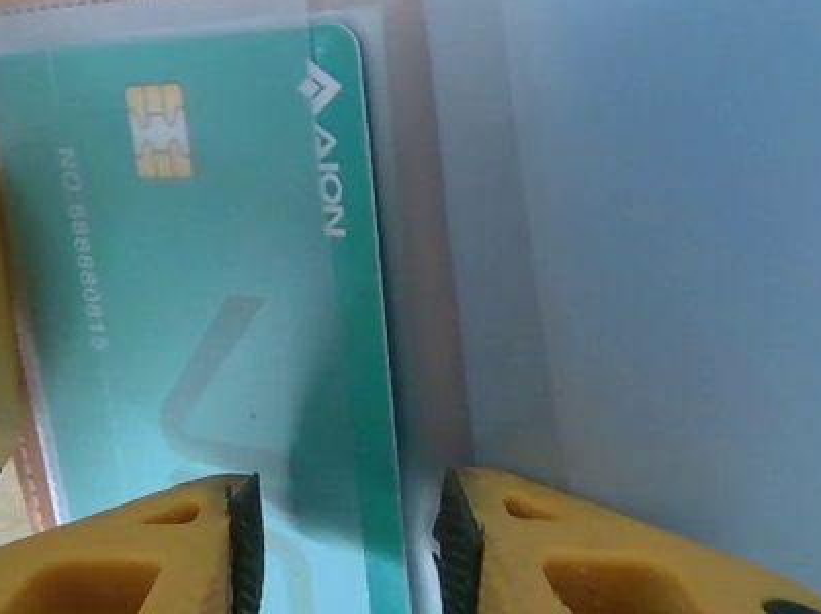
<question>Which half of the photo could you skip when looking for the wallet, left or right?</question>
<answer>left</answer>
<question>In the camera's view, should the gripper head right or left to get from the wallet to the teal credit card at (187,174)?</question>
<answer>left</answer>
